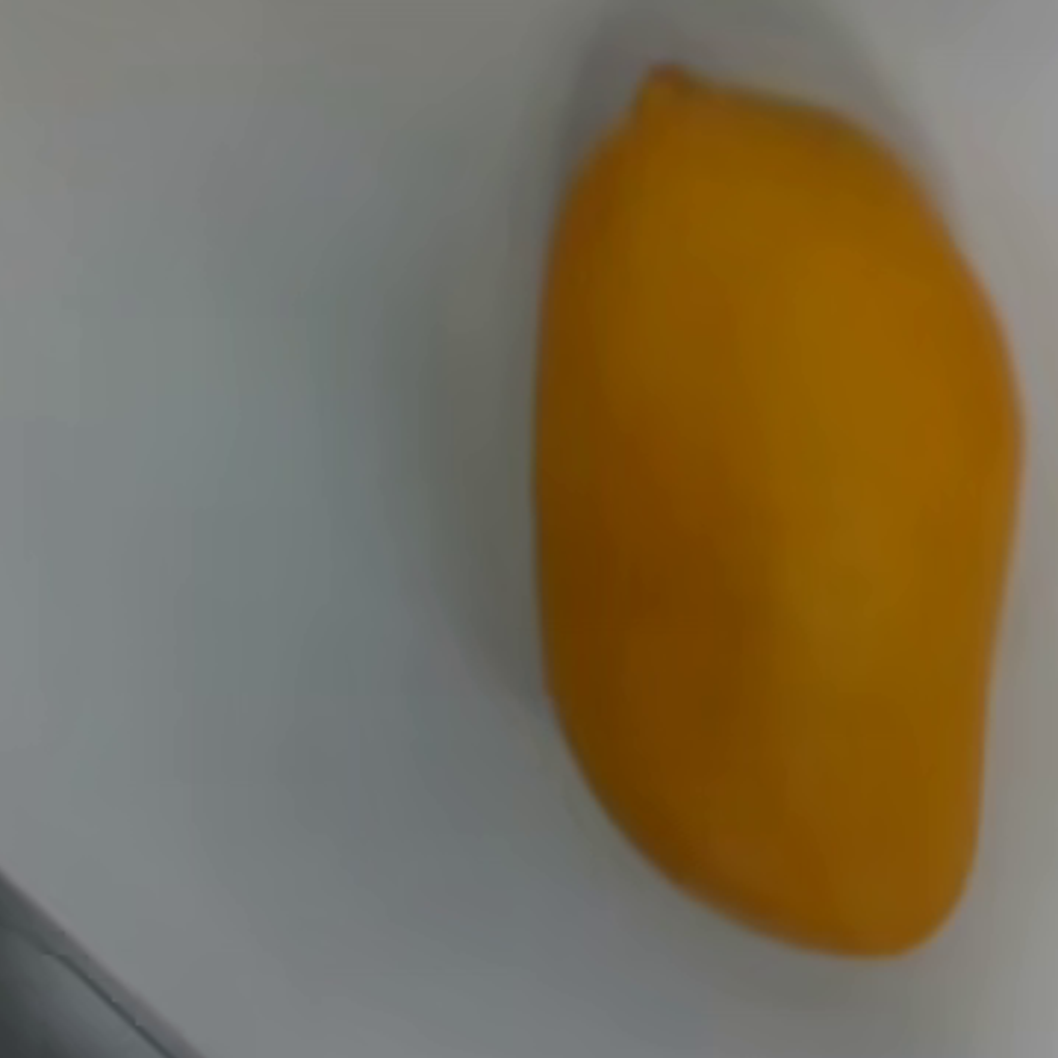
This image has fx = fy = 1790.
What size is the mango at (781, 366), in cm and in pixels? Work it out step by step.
Physical size ≈ 12.6 cm
Opposite edges: (758, 928), (794, 63)
Apparent size = sqrt((794 - 758)^2 + (928 - 63)^2) = 866 px
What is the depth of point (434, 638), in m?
0.29
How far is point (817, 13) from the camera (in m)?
0.27
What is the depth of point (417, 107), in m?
0.28
